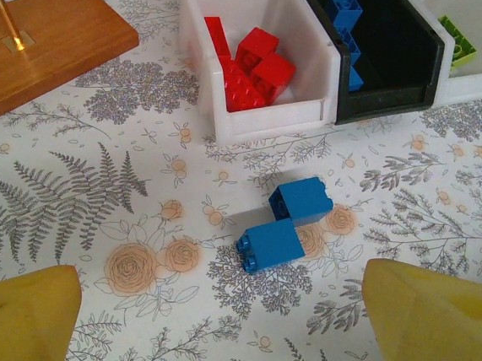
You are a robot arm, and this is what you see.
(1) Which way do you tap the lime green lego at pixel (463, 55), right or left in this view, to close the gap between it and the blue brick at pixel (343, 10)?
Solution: Left
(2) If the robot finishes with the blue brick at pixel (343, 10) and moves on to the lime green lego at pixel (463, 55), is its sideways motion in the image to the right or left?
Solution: Right
